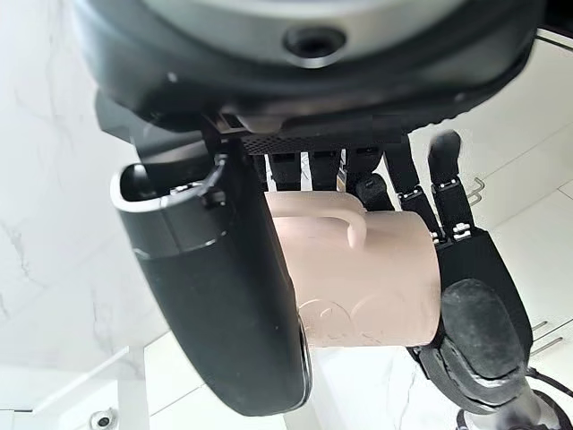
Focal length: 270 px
For the log: distance between the spot at (456, 274) and the spot at (209, 282) (mm)? Reply in plain English.
Answer:
The vector from the spot at (456, 274) to the spot at (209, 282) has a length of 179 mm.
In this picture, how far from the camera is the spot at (211, 243) (mm)? Reply in plain English.
Answer:
In this image, the depth of the spot at (211, 243) is roughly 61 mm.
Looking at this photo, what's the depth of the spot at (219, 295) (mm)? Reply in plain English.
Answer:
The spot at (219, 295) is at a depth of 67 mm.
Checking: how far is the spot at (209, 282) from my camera right now (mm)? Reply in plain English.
Answer:
The depth of the spot at (209, 282) is 65 mm.
How far does the camera sit from the spot at (456, 274) (mm)? Reply in plain English.
Answer:
The camera is separated from the spot at (456, 274) by 183 mm.
What's the z-distance of the spot at (408, 204) from the camera (mm)? Reply in plain English.
Answer:
The distance between the lens and the spot at (408, 204) is 199 mm.
